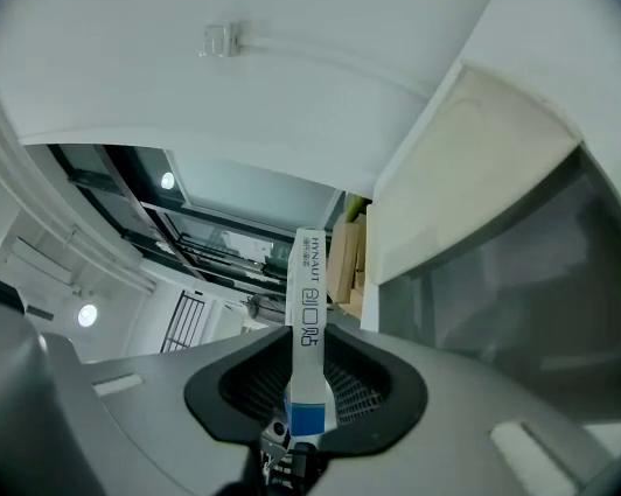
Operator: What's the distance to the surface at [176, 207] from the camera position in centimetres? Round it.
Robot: Around 137 cm.
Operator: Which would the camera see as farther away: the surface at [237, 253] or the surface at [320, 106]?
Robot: Probably the surface at [237, 253].
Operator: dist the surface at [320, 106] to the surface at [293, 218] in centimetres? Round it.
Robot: Somewhere around 96 cm.
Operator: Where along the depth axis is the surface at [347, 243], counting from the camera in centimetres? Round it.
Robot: Roughly 51 cm.
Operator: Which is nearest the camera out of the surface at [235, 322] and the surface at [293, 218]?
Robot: The surface at [293, 218] is nearer.
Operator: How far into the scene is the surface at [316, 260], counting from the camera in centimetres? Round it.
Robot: Roughly 11 cm from the viewpoint.
